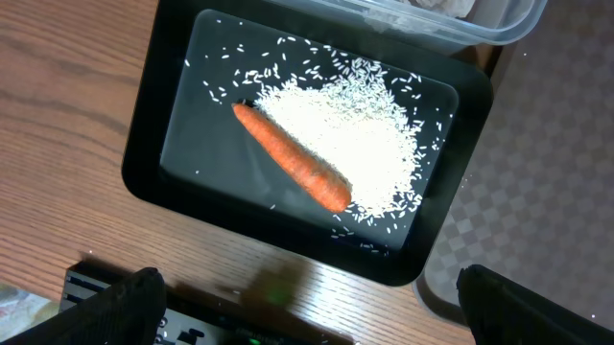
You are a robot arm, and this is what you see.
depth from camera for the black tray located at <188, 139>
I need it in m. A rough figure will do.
0.30 m
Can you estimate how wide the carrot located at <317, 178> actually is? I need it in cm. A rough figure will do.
2 cm
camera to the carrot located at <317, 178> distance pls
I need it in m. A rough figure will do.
0.26 m
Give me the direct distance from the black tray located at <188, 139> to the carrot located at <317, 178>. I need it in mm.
131 mm
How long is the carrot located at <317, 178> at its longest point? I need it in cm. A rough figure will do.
13 cm
